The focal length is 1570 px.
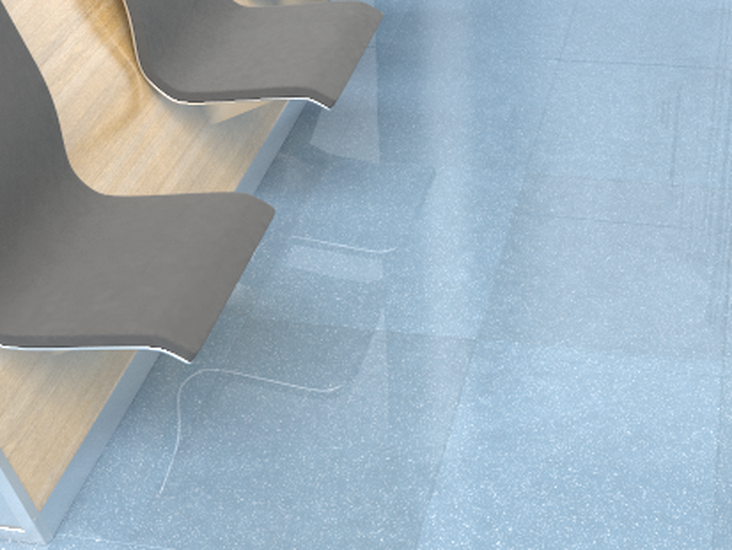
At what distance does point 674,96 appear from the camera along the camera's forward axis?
165 inches

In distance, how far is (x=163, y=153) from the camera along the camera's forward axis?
344 cm

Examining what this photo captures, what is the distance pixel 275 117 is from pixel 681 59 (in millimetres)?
1174

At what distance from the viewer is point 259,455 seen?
2.93 meters

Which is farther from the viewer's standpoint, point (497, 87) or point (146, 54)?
point (497, 87)

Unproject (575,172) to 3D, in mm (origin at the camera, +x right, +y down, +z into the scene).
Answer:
(507, -247, 3842)

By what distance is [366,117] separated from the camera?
4.14 metres

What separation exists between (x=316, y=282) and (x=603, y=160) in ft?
2.87

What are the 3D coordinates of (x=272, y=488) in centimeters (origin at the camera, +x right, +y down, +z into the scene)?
(-17, 39, 285)

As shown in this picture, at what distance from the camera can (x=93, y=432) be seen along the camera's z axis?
2939mm

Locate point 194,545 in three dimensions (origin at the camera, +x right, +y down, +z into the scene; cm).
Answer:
(-30, 47, 272)

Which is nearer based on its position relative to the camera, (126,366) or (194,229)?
(194,229)

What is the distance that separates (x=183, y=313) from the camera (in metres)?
2.61

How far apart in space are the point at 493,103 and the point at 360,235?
0.76 m

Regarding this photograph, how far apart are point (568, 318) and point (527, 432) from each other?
40cm

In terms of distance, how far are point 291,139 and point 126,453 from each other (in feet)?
4.35

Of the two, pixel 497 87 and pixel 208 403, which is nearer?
pixel 208 403

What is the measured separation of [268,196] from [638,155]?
3.02ft

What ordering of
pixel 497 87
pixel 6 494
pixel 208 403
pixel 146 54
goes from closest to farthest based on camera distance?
pixel 6 494
pixel 208 403
pixel 146 54
pixel 497 87

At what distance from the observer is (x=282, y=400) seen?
3.08 meters

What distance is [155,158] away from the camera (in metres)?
3.40

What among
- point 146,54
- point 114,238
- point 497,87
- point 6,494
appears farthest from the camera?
point 497,87

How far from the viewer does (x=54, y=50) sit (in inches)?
122
